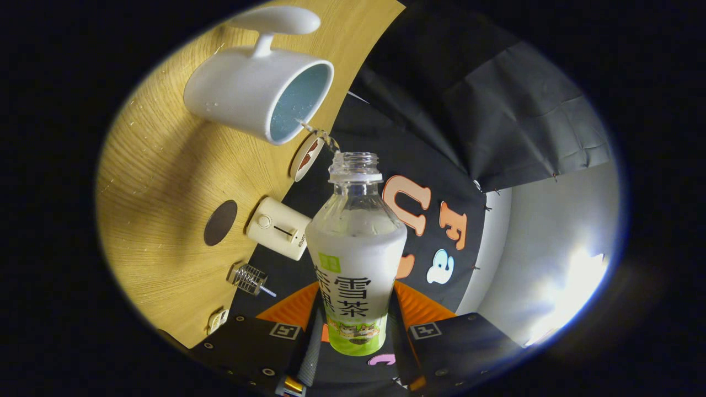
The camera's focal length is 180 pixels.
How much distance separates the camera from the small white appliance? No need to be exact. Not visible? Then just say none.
Around 39 cm.
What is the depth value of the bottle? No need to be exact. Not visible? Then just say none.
Around 8 cm.
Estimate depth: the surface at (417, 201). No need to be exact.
Around 95 cm.
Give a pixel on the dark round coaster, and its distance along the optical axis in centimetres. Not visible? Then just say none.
(220, 222), 25 cm
